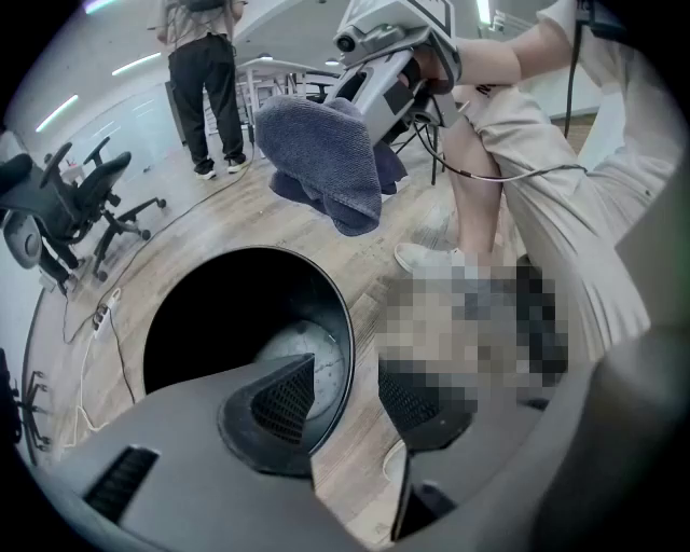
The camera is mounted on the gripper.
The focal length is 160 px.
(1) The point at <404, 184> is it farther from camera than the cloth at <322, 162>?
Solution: Yes
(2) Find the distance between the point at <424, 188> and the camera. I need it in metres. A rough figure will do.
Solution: 0.87 metres
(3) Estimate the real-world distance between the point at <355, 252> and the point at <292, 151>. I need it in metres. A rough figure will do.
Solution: 0.43 metres
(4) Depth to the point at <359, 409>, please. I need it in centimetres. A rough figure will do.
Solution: 28 centimetres
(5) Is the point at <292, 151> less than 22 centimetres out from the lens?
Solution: Yes
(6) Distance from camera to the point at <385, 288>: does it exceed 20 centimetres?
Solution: Yes
